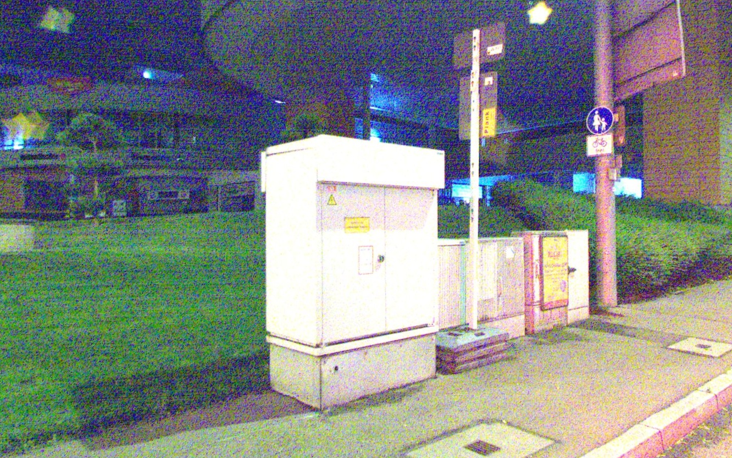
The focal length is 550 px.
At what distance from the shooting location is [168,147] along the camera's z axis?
59.7 meters

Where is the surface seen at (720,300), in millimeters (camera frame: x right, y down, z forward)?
(5784, 1117, 8787)

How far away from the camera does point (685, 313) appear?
7.67 m

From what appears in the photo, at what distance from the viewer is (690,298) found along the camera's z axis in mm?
8907

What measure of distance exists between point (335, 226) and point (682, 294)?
796 centimetres

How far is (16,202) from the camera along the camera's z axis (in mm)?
56953

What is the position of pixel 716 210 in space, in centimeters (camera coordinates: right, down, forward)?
(1366, -70, 2087)

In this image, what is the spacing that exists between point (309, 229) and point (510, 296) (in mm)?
3032

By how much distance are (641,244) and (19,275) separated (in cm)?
900

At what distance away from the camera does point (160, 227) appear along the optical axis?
454 inches

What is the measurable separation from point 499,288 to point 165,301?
12.0 feet

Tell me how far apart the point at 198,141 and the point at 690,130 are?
5013 cm

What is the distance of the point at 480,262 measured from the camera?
5.76 meters

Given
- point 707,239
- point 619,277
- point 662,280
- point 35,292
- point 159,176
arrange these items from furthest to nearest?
point 159,176 > point 707,239 > point 662,280 > point 619,277 > point 35,292

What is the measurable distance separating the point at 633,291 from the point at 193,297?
7152mm

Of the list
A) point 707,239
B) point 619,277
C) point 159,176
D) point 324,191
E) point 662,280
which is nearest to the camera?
point 324,191

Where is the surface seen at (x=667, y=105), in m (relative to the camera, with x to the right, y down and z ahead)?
(14.11, -5.56, 24.97)

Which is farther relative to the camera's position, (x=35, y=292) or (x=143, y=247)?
(x=143, y=247)

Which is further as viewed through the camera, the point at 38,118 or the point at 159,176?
the point at 159,176

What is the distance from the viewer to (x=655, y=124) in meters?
25.4

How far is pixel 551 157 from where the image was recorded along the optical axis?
148 ft

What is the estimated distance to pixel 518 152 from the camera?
156 feet

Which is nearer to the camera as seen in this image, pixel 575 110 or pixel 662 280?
pixel 662 280
